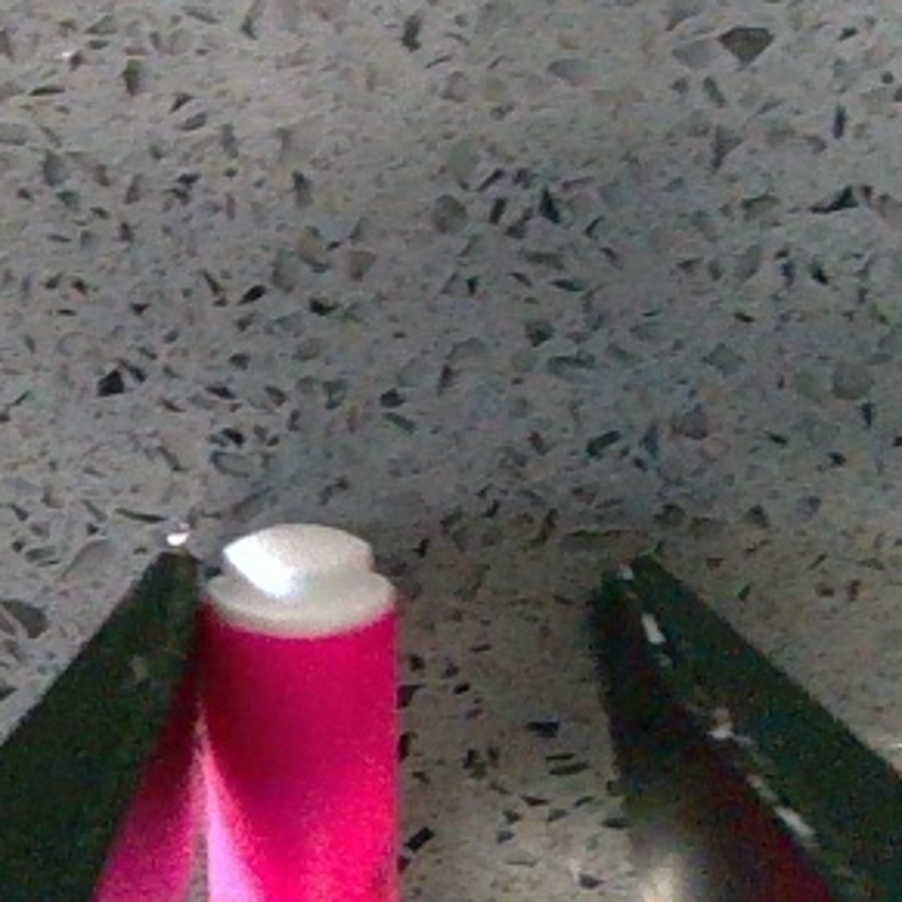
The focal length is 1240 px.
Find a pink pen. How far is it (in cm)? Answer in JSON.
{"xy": [299, 689], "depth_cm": 8.9}
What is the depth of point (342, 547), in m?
0.10
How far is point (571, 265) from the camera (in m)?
0.10
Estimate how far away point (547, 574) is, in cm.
10.3
